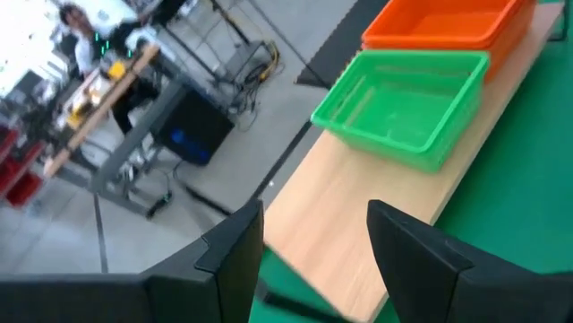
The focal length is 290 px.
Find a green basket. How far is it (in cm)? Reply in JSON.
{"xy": [398, 107], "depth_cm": 35.5}
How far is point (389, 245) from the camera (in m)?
0.087
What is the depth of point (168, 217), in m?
2.500
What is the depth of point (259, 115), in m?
2.488
